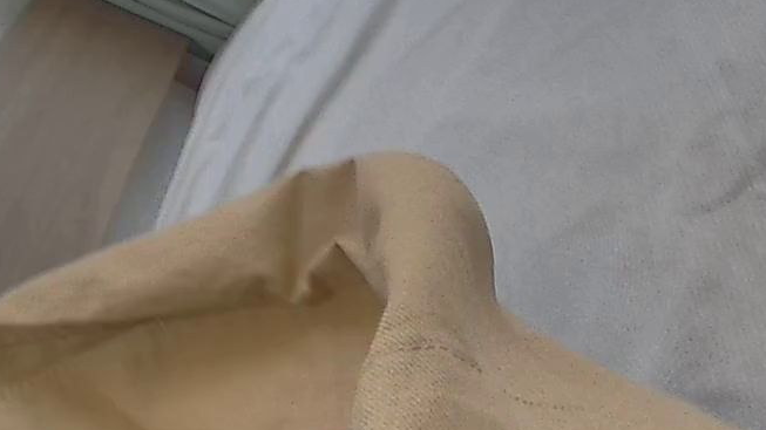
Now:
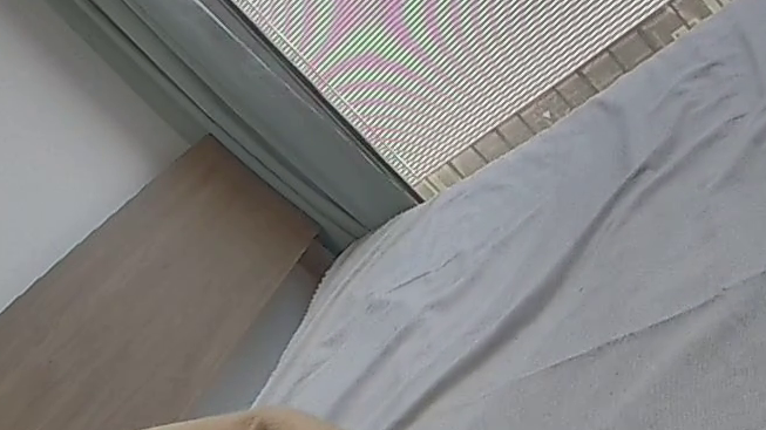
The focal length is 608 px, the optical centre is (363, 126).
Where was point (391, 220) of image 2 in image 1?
[254, 9]
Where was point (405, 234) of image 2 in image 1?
[268, 15]
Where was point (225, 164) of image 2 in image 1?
[77, 2]
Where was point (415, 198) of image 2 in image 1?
out of view
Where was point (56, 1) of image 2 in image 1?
out of view
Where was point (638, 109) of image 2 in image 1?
out of view
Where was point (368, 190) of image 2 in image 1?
out of view
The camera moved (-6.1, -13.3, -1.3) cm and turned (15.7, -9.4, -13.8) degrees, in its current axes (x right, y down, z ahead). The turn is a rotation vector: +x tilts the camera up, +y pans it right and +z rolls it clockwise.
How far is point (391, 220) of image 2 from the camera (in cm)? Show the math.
Match in image 1: (254, 9)
Lens distortion: small
Corrected for the turn = (254, 9) rotated by (-15.7, 9.4, 13.8) degrees = (366, 166)
Parallax in y = 166 - 220 = -54 px
Pixels from centre = 166 - 126 = 40 px
Depth = (focal length * move down - pixels from centre * move ahead) / parallax = (608 * (-13.3) - 40 * (-1.3)) / (-54) = (-8086.4 - (-52)) / (-54) = -8034.4 / (-54) = 148.8 cm
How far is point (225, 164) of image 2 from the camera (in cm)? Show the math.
Match in image 1: (77, 2)
Lens distortion: too large to triangulate
Depth: about 155.6 cm
